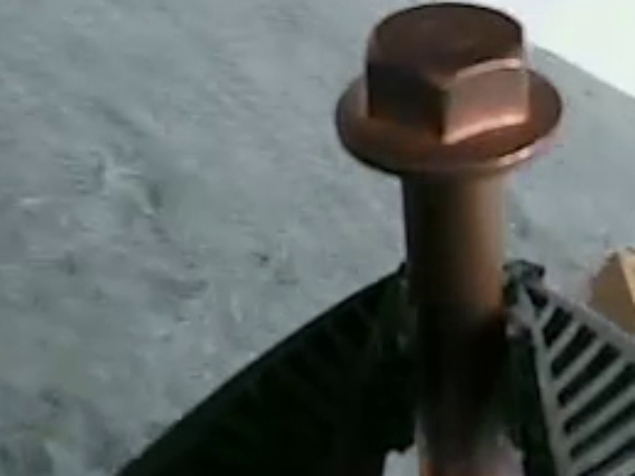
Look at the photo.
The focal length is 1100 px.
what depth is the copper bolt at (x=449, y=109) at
approx. 3.5 inches
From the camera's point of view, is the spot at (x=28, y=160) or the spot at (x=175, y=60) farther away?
the spot at (x=175, y=60)
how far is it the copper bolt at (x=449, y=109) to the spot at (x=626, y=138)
approx. 20.0 inches
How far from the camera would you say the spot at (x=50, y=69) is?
approx. 13.6 inches
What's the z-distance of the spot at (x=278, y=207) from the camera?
approx. 14.2 inches
